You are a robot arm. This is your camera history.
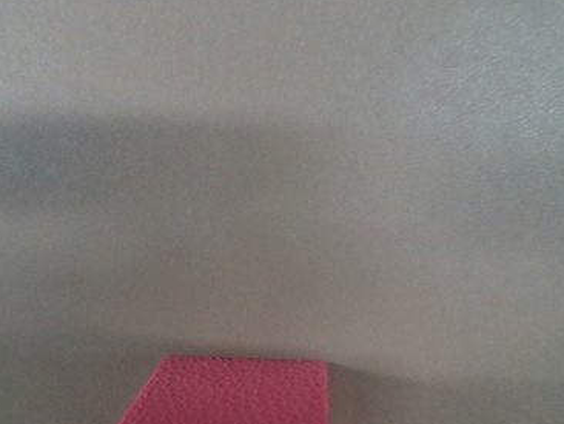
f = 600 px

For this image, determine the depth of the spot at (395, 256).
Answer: Approx. 0.206 m.
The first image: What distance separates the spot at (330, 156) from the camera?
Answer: Approx. 0.202 m.
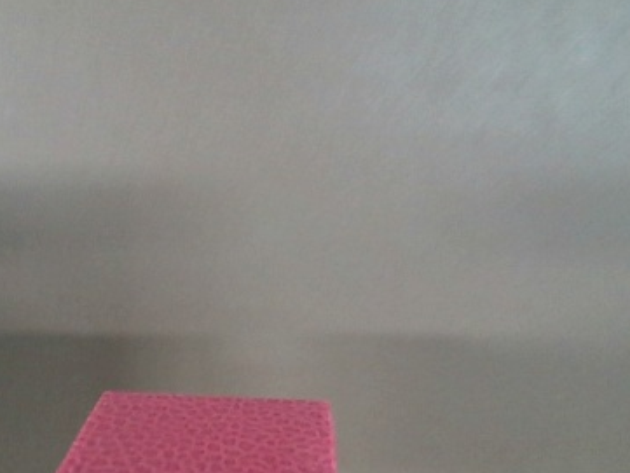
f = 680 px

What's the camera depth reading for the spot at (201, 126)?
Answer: Approx. 0.273 m.
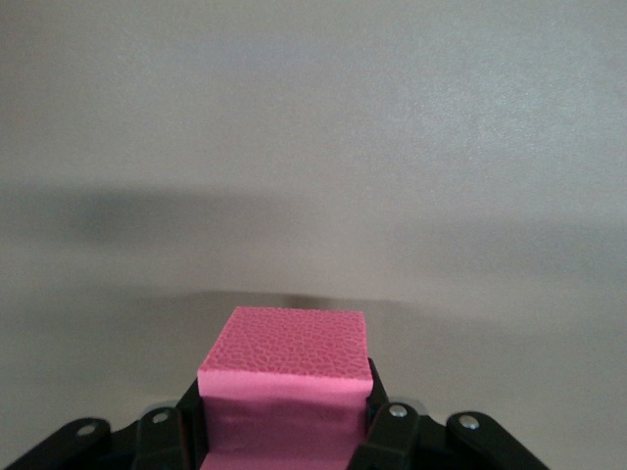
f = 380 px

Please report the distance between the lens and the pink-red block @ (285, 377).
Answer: Approx. 0.120 m.
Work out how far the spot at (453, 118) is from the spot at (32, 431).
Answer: Approx. 0.316 m.
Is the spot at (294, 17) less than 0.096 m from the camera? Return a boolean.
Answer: False
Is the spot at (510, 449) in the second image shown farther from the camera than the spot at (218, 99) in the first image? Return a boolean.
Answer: True
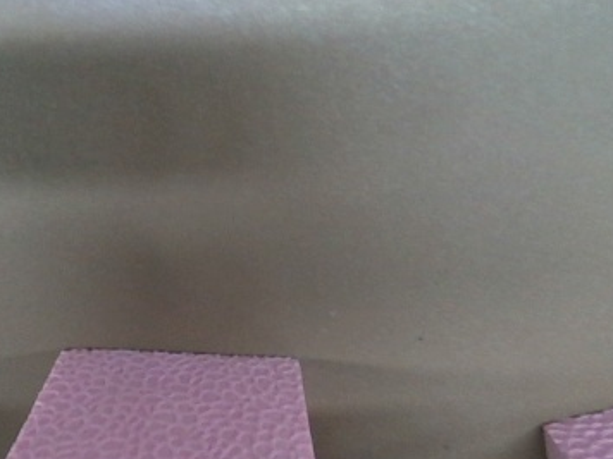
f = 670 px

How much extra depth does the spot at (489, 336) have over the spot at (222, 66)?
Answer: Approx. 0.024 m.
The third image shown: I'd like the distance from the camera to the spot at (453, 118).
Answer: Approx. 0.200 m.
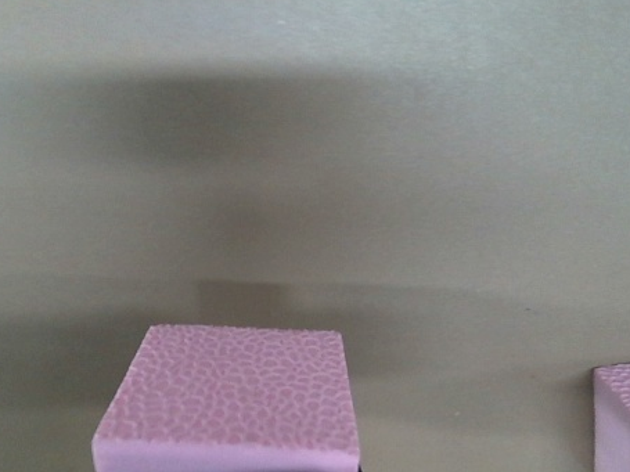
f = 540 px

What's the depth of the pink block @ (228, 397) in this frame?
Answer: Approx. 0.130 m.
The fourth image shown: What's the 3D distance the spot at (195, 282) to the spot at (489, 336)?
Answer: Approx. 0.074 m.
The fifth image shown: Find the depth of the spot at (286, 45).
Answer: Approx. 0.197 m.
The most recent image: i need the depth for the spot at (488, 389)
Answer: Approx. 0.240 m.
